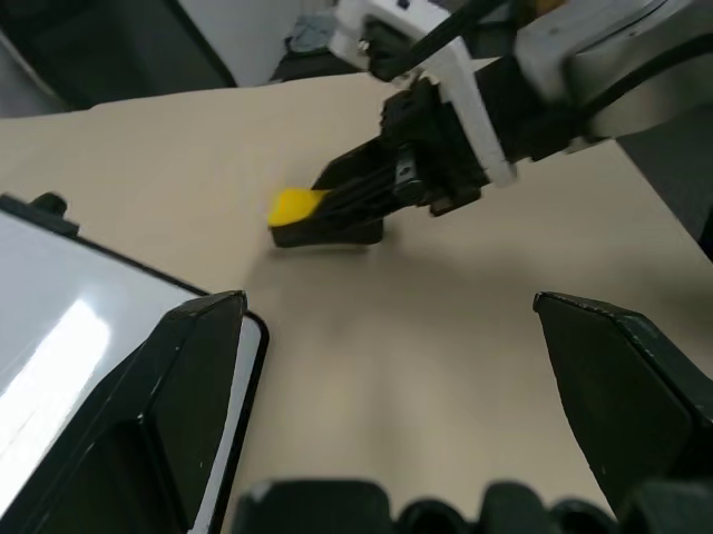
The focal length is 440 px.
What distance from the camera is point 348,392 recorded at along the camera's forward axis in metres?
0.214

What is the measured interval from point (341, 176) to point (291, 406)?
13.3cm

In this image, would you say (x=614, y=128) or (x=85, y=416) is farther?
(x=614, y=128)

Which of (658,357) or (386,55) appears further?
(386,55)

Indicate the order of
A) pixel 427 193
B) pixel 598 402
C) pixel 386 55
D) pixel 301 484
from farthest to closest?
1. pixel 427 193
2. pixel 386 55
3. pixel 598 402
4. pixel 301 484

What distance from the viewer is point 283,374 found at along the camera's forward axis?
0.738 ft

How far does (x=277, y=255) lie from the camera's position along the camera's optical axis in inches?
11.56

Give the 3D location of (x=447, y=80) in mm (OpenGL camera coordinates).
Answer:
(37, 79, -182)

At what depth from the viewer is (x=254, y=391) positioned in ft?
0.706

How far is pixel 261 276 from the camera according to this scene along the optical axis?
281 millimetres

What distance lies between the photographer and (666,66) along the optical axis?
6.39 inches

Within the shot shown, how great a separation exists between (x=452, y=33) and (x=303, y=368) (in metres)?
0.164

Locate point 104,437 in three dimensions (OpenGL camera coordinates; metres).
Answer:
(-0.032, -0.021, -0.055)

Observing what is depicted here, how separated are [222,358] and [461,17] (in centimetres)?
13.8

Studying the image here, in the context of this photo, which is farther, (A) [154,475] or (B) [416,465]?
(B) [416,465]

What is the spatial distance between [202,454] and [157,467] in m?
0.014

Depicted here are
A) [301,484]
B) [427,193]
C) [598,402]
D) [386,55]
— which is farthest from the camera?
[427,193]

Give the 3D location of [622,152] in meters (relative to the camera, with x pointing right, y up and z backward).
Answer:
(0.195, 0.087, -0.322)

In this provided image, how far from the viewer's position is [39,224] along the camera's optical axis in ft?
0.671

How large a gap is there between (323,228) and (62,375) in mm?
141

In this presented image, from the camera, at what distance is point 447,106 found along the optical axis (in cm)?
19.9

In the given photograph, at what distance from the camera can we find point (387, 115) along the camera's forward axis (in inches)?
8.73
